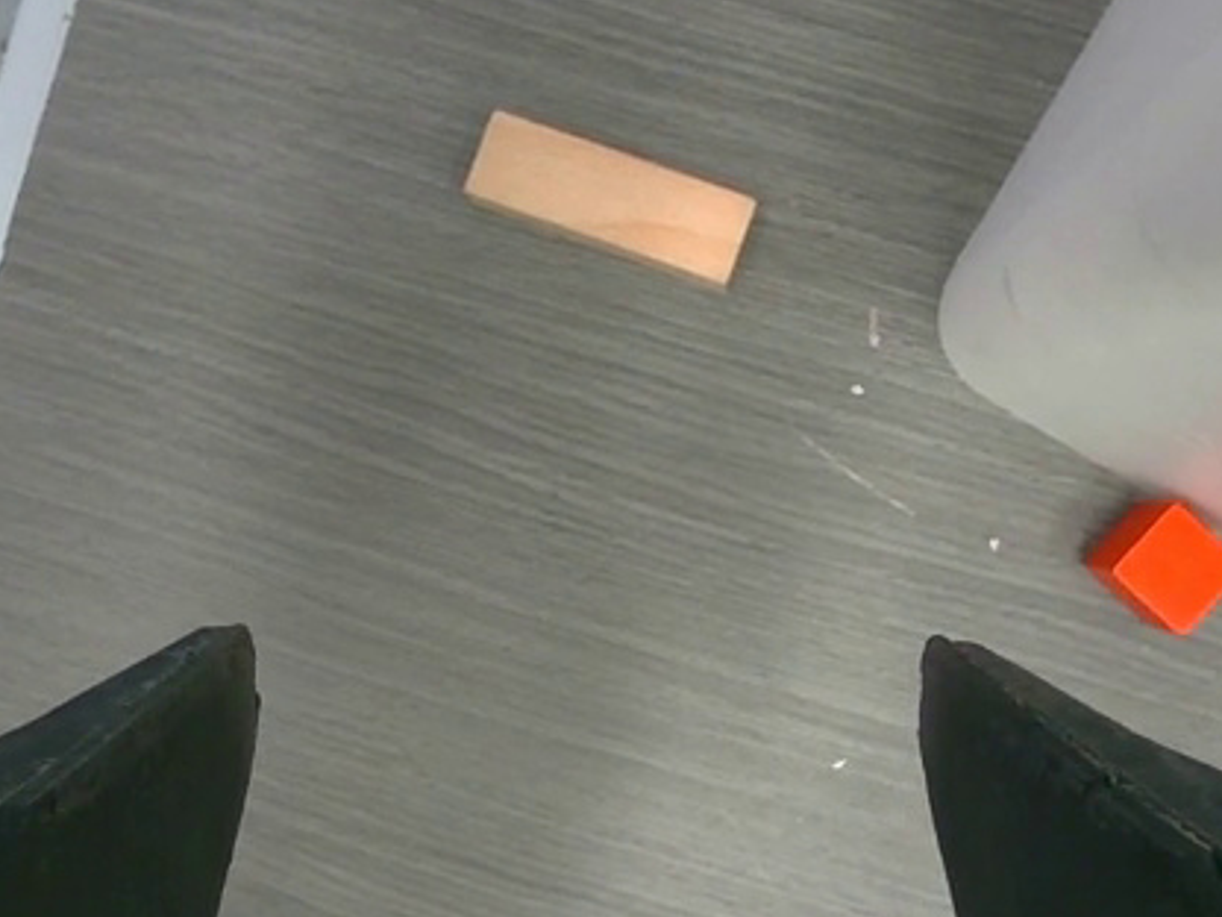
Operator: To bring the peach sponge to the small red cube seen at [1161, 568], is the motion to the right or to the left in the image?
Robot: Right.
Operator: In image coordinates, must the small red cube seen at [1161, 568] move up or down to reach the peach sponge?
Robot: Up.
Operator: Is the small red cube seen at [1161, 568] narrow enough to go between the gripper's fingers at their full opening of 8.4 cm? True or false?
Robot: True.
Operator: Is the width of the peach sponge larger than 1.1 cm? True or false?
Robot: True.
